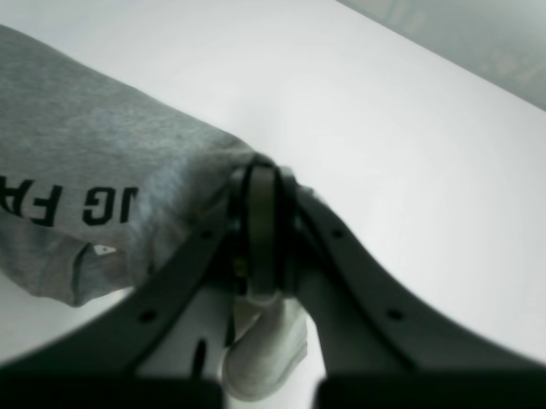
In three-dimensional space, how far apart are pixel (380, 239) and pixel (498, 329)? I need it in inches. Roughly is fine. 6 inches
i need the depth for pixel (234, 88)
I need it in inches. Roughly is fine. 15 inches
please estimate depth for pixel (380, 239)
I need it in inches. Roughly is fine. 13 inches
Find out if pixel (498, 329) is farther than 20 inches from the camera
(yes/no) no
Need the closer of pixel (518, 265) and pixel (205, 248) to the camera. pixel (205, 248)
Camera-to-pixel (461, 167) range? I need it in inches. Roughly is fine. 16 inches
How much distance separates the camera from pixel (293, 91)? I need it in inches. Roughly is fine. 16 inches
